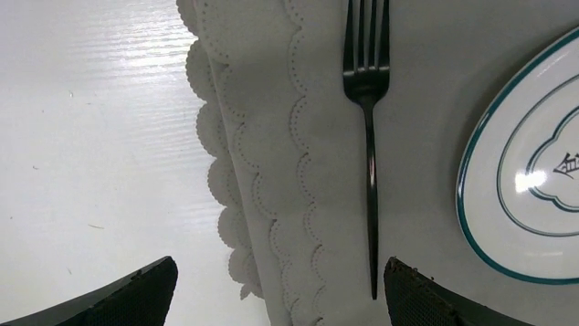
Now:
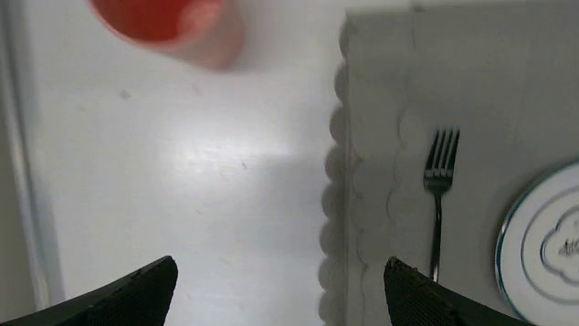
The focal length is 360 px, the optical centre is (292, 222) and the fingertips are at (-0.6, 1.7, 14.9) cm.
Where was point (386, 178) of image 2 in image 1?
[280, 86]
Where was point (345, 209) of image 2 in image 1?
[228, 141]
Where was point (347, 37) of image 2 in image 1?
out of view
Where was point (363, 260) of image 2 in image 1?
[266, 214]
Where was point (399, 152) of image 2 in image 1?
[293, 39]
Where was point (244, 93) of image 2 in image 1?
out of view
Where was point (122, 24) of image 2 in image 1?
out of view
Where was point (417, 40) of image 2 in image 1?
out of view
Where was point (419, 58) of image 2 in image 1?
out of view
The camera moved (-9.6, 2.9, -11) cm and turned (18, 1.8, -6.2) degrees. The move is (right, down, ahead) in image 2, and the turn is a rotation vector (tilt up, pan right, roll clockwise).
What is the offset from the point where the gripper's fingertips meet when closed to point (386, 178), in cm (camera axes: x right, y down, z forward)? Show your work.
In image 1: (280, 86)
Lens distortion: small
Without the rotation = (280, 86) rotated by (-18, -1.8, 6.2) degrees = (278, 204)
Parallax in x = 278 − 386 = -108 px
Pixels from centre = 278 − 292 = -14 px
Depth = (focal length × move right − pixels from centre × move ahead) ÷ parallax = (360 × (-9.6) − (-14) × (-11)) ÷ (-108) = (-3456 − 154) ÷ (-108) = -3610 ÷ (-108) = 33.4 cm
Right of the camera = (x − centre x) × depth ÷ focal length = (386 − 292) × 33.4 ÷ 360 = 8.7 cm
Down from the camera = (y − centre y) × depth ÷ focal length = (178 − 222) × 33.4 ÷ 360 = -4.1 cm
Offset = (right, down, depth) − fingertips = (8.7, -4.1, 33.4) − (-0.6, 1.7, 14.9) = (9.3, -5.8, 18.5) cm
Between the fingers? no
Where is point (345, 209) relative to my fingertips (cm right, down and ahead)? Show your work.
In image 1: (228, 141)
Lens distortion: small
Without the rotation = (228, 141) rotated by (-18, -1.8, 6.2) degrees = (221, 248)
Parallax in x = 221 − 345 = -124 px
Pixels from centre = 221 − 292 = -71 px
Depth = (focal length × move right − pixels from centre × move ahead) ÷ parallax = (360 × (-9.6) − (-71) × (-11)) ÷ (-124) = (-3456 − 781) ÷ (-124) = -4237 ÷ (-124) = 34.2 cm
Right of the camera = (x − centre x) × depth ÷ focal length = (345 − 292) × 34.2 ÷ 360 = 5.0 cm
Down from the camera = (y − centre y) × depth ÷ focal length = (209 − 222) × 34.2 ÷ 360 = -1.2 cm
Offset = (right, down, depth) − fingertips = (5.0, -1.2, 34.2) − (-0.6, 1.7, 14.9) = (5.6, -2.9, 19.3) cm
Between the fingers? no
